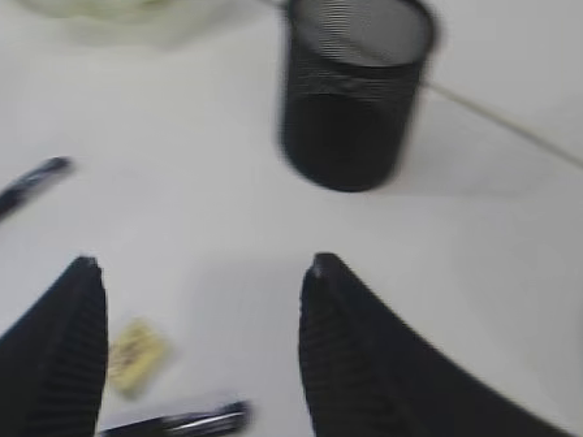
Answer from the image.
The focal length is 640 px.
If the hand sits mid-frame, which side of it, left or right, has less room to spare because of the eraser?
left
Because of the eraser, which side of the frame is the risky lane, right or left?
left
